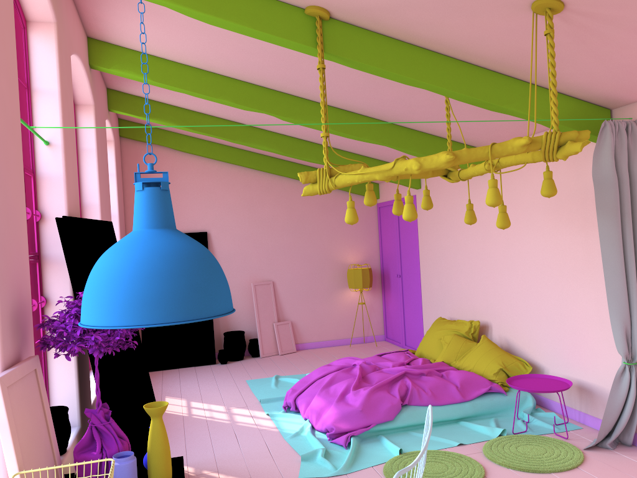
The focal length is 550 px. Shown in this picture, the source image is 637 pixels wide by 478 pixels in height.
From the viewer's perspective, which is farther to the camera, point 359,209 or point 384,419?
point 359,209

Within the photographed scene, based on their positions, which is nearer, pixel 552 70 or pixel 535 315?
pixel 552 70

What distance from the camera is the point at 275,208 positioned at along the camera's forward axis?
9.82 m

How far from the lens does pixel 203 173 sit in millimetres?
9497

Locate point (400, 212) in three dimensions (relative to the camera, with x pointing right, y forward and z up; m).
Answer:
(0.64, 4.32, 0.26)

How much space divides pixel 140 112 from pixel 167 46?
2.24 metres

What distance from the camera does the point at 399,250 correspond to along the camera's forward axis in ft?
31.0

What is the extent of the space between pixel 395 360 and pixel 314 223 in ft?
12.1

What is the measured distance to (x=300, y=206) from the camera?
9939 mm

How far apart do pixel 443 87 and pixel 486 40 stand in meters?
0.49

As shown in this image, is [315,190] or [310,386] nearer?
[315,190]

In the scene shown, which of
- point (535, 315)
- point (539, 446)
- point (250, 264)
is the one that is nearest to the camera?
point (539, 446)

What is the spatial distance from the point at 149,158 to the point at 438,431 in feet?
21.2

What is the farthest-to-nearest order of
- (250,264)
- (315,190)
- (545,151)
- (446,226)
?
(250,264) > (446,226) > (315,190) > (545,151)

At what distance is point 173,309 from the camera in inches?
67.6

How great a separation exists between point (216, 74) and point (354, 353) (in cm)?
529

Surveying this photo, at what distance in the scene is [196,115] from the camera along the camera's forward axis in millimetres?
7643

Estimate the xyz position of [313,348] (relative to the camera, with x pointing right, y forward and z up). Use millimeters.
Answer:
(-84, 9959, -1867)

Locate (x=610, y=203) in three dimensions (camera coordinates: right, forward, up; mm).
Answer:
(2402, 4537, 341)

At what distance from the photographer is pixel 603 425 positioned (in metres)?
4.69

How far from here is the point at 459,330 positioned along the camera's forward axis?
6958mm

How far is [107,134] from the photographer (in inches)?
314

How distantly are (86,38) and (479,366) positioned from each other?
5.40 metres
